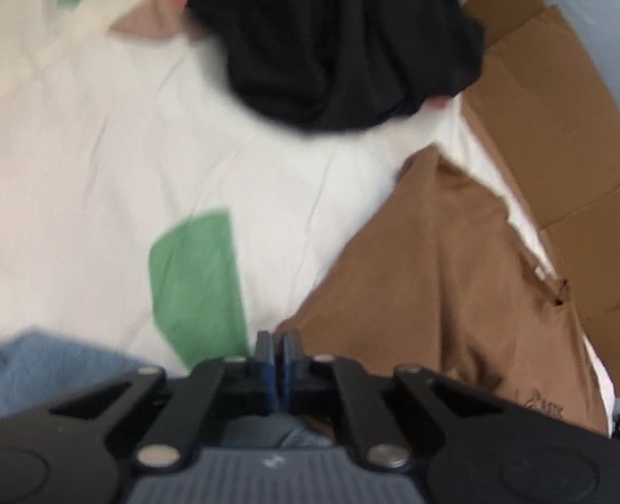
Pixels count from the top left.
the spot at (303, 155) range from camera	23.2 cm
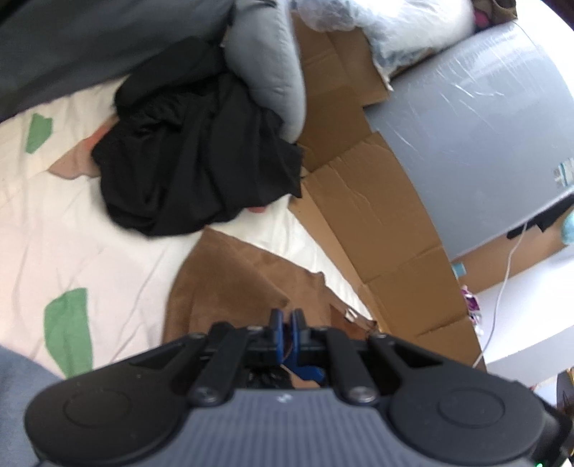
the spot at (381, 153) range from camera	51.9 cm
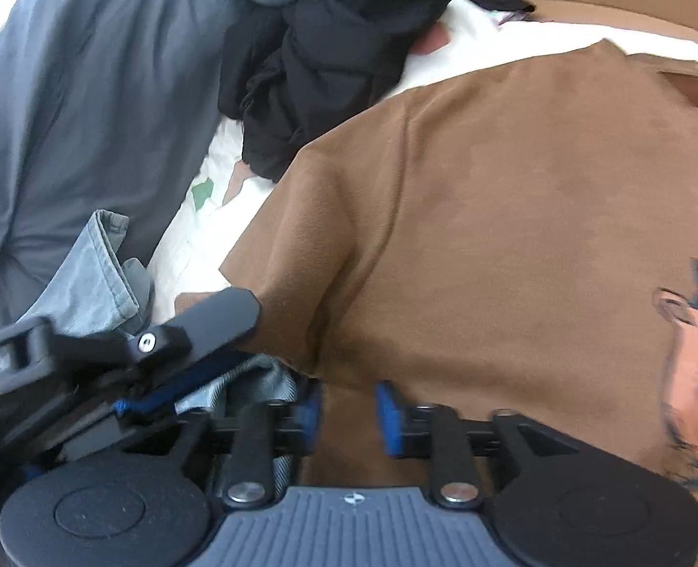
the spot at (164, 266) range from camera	37.4 cm
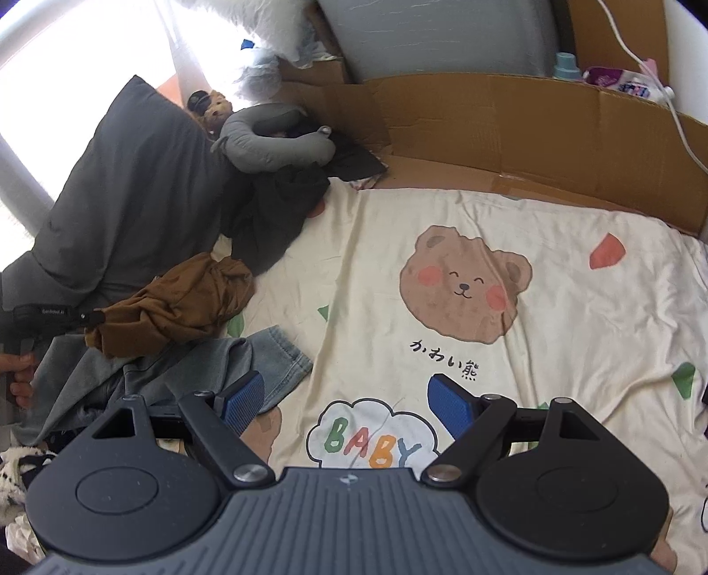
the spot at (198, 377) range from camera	53.6 cm
